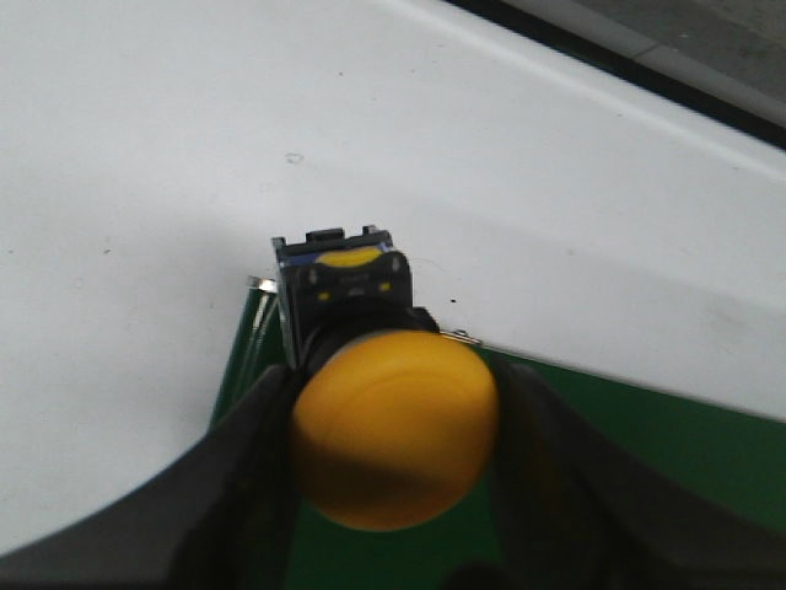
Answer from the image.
Jaw opening for the yellow button @ [394, 430]?
1. 6.3 cm
2. 2.2 cm
3. 3.7 cm
3
Depth estimate for the yellow button @ [394, 430], please.
1. 10.5 cm
2. 1.3 cm
3. 2.6 cm
4. 5.3 cm
1
